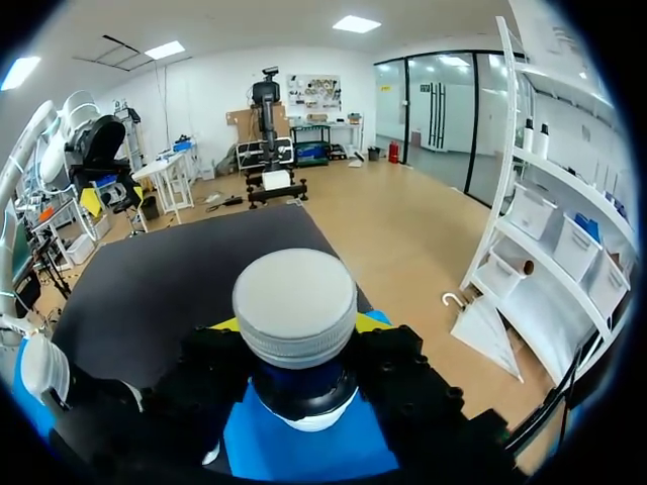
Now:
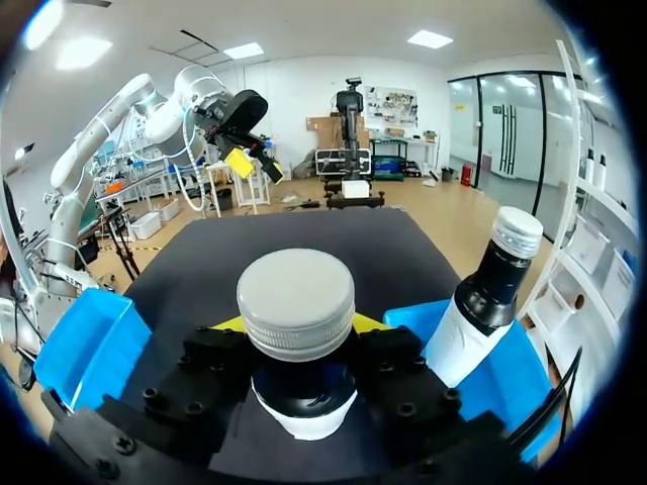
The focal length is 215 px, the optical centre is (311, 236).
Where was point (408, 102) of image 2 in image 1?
[331, 87]
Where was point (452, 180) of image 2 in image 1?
[379, 159]
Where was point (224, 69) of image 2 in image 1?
[147, 70]
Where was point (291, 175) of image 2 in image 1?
[214, 173]
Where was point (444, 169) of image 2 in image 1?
[370, 149]
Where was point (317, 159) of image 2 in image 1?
[239, 153]
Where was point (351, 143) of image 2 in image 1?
[268, 134]
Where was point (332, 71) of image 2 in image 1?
[252, 63]
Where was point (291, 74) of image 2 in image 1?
[212, 69]
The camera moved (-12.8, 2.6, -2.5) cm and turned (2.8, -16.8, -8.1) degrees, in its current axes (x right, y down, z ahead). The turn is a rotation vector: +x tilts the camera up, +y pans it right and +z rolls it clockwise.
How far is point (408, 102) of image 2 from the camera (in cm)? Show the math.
In image 1: (331, 87)
Lens distortion: too large to triangulate
Depth by eye ≈ 338.2 cm
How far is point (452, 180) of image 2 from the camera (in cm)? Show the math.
In image 1: (379, 159)
Lens distortion: too large to triangulate
Depth by eye ≈ 348.6 cm
